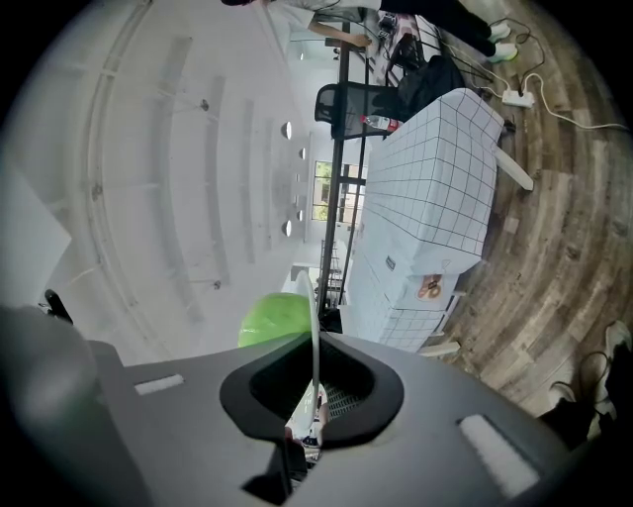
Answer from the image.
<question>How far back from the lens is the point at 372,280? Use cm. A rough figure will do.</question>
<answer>about 78 cm</answer>
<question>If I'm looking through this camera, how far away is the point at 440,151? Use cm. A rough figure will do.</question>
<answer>about 30 cm</answer>
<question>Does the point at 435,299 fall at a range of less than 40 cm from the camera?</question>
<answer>no</answer>
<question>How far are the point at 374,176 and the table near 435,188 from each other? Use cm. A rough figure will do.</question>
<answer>about 63 cm</answer>
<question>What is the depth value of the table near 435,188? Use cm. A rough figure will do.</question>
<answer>about 34 cm</answer>
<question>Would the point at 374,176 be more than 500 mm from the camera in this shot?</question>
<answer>yes</answer>
